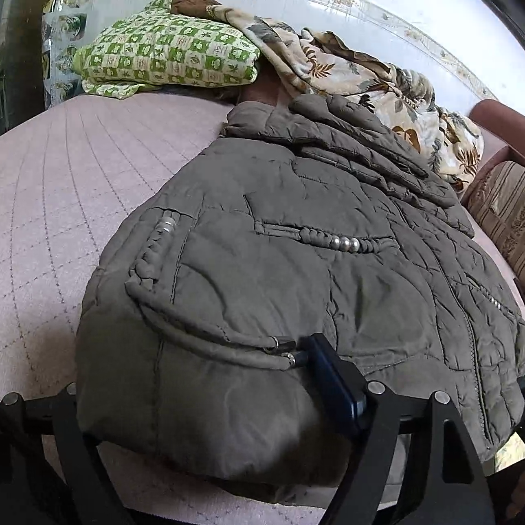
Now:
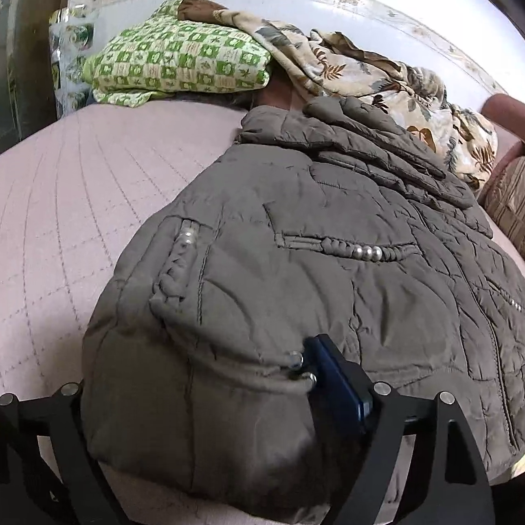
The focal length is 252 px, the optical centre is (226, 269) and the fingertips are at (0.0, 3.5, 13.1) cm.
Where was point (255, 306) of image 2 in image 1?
[230, 288]
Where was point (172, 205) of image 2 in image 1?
[156, 194]
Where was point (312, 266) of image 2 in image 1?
[290, 253]
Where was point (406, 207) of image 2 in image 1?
[386, 203]
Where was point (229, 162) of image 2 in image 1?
[213, 155]
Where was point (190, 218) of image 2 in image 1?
[171, 209]
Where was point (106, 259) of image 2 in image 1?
[92, 244]
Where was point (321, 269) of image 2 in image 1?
[299, 256]
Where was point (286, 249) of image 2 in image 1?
[265, 236]
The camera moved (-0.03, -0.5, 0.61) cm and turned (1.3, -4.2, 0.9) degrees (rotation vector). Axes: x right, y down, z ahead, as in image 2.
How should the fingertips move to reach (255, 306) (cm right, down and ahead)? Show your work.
In image 1: (230, 288)
Lens distortion: too large to triangulate
Estimated depth ≈ 11.4 cm
Right of the camera = (x − centre x) × depth ÷ focal length = (255 − 226) × 11.4 ÷ 252 = 1.3 cm
Down from the camera = (y − centre y) × depth ÷ focal length = (306 − 269) × 11.4 ÷ 252 = 1.7 cm
Offset = (right, down, depth) − fingertips = (1.3, 1.7, 11.4) − (0.0, 3.5, 13.1) = (1.3, -1.8, -1.7) cm
If I closed now, would that point be between the fingertips? no
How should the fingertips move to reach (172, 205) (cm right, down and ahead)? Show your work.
In image 1: (156, 194)
Lens distortion: small
With the camera's turn undone = (156, 194) rotated by (-1.3, 4.2, -0.9) degrees = (175, 202)
Parallax in x = 175 − 172 = 3 px, too small to triangulate
Estimated depth ≈ 17.0 cm
Right of the camera ≈ -3.8 cm
Down from the camera ≈ -4.4 cm
Offset = (right, down, depth) − fingertips = (-3.8, -4.4, 17.0) − (0.0, 3.5, 13.1) = (-3.8, -7.9, 3.9) cm
If I closed now, would that point be between the fingertips? no
